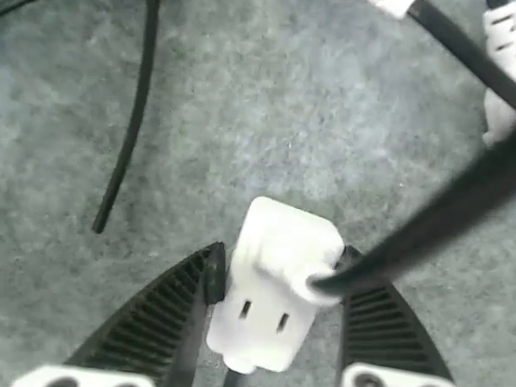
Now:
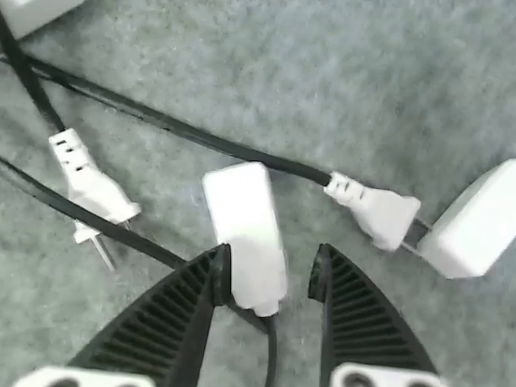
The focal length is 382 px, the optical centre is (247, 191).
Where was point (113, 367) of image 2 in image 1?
on the gripper
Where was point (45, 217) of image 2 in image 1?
[431, 109]
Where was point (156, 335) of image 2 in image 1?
on the gripper
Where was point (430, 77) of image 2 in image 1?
out of view
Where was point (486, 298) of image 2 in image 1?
out of view
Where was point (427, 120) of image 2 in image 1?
out of view
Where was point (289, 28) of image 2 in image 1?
out of view
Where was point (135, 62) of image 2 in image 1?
out of view
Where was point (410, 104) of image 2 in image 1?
out of view
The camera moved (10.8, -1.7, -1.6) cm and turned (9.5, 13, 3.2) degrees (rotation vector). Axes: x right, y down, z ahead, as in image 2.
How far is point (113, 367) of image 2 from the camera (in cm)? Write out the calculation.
In image 1: it moves with the camera, so can't triangulate
Depth ≈ 8.0 cm
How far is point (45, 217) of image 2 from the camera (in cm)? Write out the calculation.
In image 1: (431, 109)
Lens distortion: small
Corrected for the turn = (431, 109) rotated by (-9.5, -13, -3.2) degrees = (328, 171)
Parallax in x = 328 − 45 = 283 px
Pixels from centre = 328 − 247 = 81 px
Depth = (focal length × move right − pixels from centre × move ahead) ÷ parallax = (382 × 10.8 − 81 × (-1.6)) ÷ 283 = (4125.6 − (-129.6)) ÷ 283 = 4255.2 ÷ 283 = 15.0 cm
